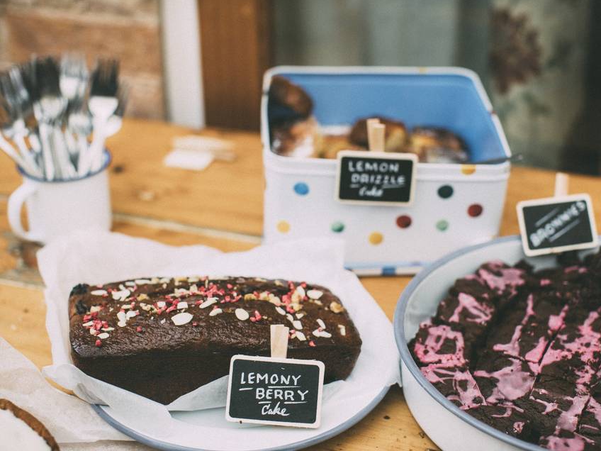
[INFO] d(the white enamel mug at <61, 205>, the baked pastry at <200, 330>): 25 cm
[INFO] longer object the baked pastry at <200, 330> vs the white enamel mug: the baked pastry
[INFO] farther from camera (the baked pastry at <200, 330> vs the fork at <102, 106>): the fork
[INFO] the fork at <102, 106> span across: 3 cm
